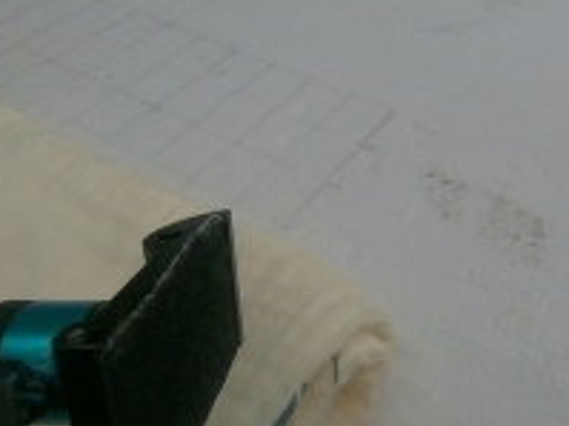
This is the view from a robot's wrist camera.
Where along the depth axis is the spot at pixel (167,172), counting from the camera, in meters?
0.225 m
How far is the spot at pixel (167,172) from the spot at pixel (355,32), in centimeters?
11.4 cm
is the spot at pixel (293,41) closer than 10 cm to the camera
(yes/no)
No
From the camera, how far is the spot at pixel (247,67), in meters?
0.268 m
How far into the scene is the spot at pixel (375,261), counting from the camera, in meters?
0.191 m
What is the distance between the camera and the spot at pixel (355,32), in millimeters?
282 mm
